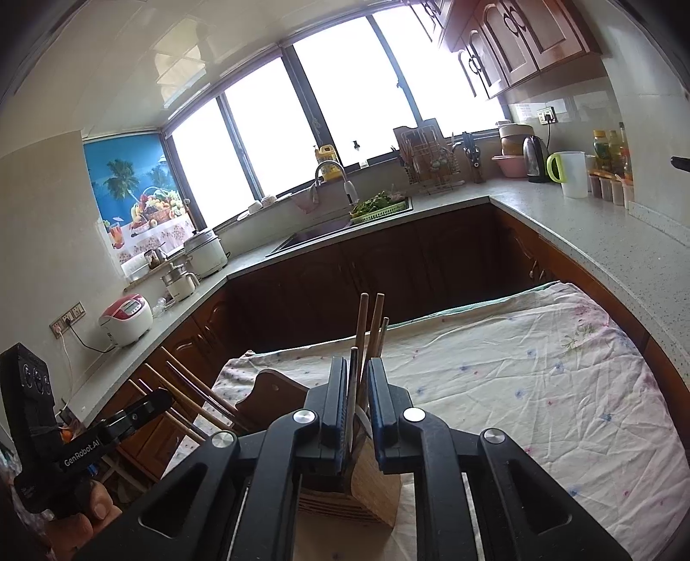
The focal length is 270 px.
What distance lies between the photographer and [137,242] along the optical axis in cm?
143.5

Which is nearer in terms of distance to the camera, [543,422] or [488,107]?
[543,422]

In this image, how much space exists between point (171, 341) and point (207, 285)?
46.7 cm

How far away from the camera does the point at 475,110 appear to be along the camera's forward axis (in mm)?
1319

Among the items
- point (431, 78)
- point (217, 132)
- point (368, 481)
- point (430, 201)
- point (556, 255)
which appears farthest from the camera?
point (217, 132)

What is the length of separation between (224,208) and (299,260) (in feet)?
4.134

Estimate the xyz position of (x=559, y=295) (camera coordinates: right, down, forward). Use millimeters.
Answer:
(375, -1, 368)

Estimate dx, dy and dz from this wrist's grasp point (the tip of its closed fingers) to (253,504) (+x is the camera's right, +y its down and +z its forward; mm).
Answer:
(-23, 10, -87)

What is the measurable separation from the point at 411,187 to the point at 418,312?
722 mm

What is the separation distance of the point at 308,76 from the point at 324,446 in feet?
6.995

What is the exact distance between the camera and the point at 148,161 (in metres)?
1.530

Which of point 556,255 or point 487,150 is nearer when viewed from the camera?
point 556,255

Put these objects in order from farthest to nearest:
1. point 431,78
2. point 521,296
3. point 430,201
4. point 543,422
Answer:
point 431,78, point 430,201, point 521,296, point 543,422

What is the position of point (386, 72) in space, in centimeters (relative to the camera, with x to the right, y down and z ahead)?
(24.2, -152.5, 132.3)

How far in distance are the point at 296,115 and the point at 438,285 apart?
5.070ft

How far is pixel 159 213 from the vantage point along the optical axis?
1.666 m

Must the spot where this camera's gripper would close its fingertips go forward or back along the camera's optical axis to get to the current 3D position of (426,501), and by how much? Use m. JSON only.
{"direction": "back", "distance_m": 0.085}

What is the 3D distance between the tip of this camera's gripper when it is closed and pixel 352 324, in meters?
1.306

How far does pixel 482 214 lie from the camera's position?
3.281 ft

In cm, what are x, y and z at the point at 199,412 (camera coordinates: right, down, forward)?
(-14.2, 10.9, 20.3)

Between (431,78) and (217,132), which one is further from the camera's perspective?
(217,132)

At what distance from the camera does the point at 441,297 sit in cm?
124.9

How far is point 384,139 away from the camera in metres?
1.559

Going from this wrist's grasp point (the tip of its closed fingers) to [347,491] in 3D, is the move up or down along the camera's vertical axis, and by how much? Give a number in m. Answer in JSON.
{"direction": "down", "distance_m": 0.090}

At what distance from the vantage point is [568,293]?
0.362m

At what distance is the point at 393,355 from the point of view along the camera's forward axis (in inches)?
17.22

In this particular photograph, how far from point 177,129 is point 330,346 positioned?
253.4 centimetres
